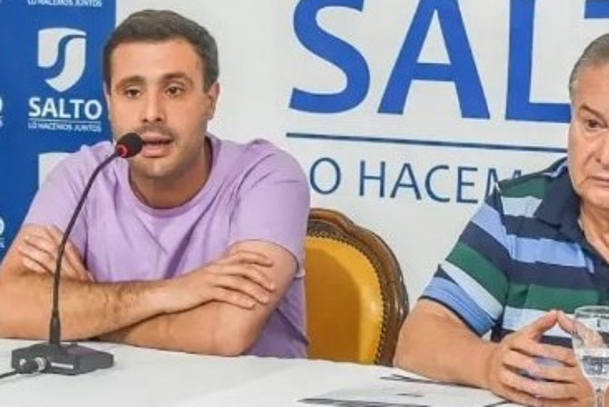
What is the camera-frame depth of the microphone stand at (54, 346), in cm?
263.1
